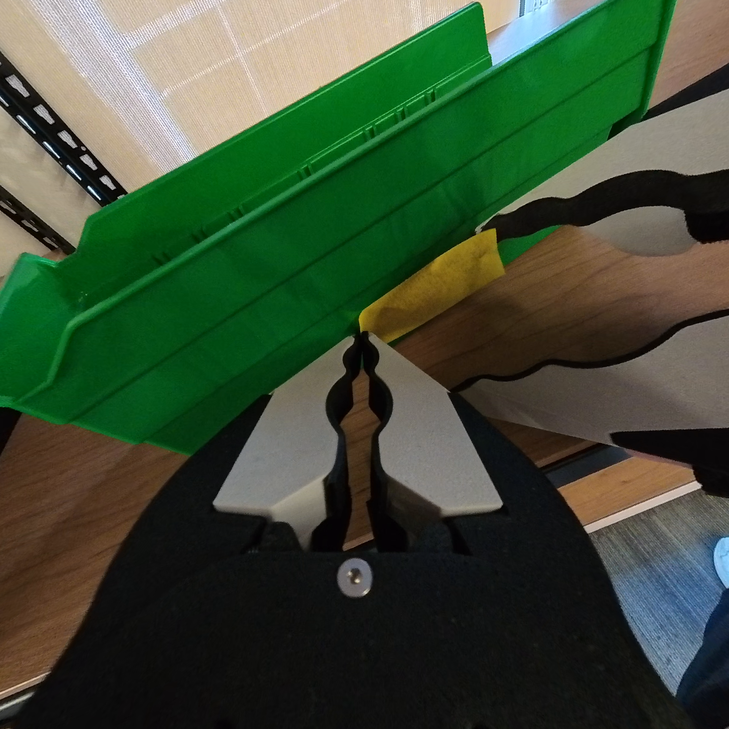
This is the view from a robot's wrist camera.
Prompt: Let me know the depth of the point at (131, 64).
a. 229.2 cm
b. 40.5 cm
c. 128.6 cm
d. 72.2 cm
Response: b.

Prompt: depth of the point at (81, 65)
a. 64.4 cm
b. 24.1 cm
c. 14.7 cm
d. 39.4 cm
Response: d.

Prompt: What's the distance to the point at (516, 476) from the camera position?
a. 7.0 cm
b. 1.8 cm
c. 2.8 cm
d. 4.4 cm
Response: a.

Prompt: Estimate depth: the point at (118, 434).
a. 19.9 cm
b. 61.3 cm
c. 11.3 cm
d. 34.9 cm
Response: c.

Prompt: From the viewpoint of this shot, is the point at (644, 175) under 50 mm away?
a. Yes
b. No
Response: b.

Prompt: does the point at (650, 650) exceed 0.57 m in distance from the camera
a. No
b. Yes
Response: b.

